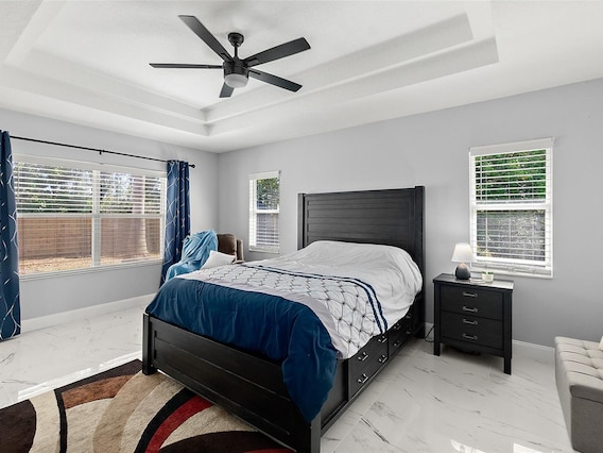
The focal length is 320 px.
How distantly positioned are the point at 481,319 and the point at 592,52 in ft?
7.23

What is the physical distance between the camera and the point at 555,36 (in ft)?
6.98

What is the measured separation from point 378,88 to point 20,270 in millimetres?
4381

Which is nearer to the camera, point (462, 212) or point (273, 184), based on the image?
point (462, 212)

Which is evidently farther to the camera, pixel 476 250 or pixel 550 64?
pixel 476 250

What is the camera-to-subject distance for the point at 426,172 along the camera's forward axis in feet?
11.6

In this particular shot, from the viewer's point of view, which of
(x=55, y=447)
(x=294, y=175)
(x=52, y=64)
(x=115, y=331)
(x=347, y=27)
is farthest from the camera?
(x=294, y=175)

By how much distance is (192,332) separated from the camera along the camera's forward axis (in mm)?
2279

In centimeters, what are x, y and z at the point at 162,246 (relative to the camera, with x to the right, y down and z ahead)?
(-216, 31, 500)

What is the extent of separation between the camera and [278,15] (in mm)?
2329

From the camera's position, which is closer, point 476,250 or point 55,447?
point 55,447

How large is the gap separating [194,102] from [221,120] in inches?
16.3

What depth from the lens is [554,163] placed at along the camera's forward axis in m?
2.86

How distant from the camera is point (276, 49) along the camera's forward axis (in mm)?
2138

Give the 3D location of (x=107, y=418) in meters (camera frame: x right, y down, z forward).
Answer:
(-1.26, 1.25, 2.09)

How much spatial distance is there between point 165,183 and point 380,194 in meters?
3.36

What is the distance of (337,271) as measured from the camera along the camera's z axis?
2.82m

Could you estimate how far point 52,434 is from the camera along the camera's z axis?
1948mm

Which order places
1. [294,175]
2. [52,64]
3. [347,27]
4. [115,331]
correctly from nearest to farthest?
1. [347,27]
2. [52,64]
3. [115,331]
4. [294,175]

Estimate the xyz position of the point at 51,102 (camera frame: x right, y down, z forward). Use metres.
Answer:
(-2.56, -1.27, 3.28)

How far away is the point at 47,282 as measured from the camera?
3.84 meters

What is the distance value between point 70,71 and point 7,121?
3.65ft

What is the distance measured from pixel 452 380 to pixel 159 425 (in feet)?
7.22
